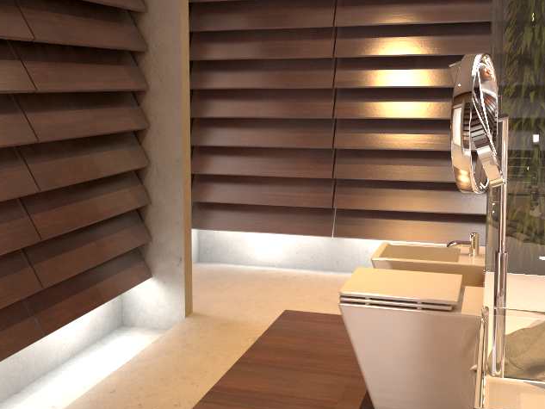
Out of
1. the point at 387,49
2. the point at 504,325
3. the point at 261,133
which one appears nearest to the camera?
the point at 504,325

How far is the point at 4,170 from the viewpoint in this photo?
2.70 metres

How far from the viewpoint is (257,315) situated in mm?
3900

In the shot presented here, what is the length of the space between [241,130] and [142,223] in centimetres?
141

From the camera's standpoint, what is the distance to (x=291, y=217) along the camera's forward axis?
5.02 metres

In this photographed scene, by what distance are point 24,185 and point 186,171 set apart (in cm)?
112

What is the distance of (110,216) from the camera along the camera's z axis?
339 centimetres

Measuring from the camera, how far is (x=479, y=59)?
38.0 inches

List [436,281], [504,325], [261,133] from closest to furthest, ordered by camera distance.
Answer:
[504,325] < [436,281] < [261,133]

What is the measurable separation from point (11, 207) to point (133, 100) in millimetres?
1099

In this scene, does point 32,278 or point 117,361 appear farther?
point 117,361

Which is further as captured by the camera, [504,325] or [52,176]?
[52,176]

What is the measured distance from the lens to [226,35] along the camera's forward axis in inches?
196

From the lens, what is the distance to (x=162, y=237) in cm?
382

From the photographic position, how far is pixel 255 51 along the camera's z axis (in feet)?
16.0

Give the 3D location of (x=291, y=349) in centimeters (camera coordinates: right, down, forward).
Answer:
(8, 63, 341)

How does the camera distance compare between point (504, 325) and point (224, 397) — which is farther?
point (224, 397)

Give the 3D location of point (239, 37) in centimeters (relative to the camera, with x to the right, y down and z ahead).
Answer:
(-21, -109, 495)

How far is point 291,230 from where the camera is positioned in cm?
498

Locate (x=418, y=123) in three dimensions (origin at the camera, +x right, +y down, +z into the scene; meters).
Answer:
(0.90, -0.50, 4.73)

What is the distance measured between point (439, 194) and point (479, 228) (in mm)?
311

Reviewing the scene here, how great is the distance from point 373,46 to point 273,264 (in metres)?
1.60

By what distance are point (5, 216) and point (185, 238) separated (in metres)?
1.20
